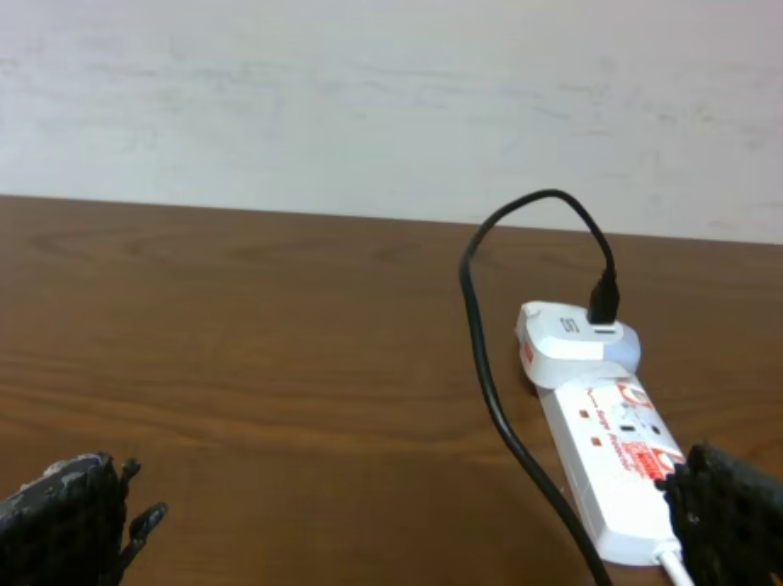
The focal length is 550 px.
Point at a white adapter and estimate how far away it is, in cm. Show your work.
Pixel: (619, 449)
Edges: (563, 304), (660, 563)
Span in the image = sqrt((660 - 563)^2 + (563 - 304)^2) = 277 px
Real span: about 16.0 cm
Depth = focal length * real span / span in the image = 550 * 16.0 / 277 = 31.8 cm
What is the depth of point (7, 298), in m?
0.443
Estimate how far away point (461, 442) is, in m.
0.339
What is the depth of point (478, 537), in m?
0.281
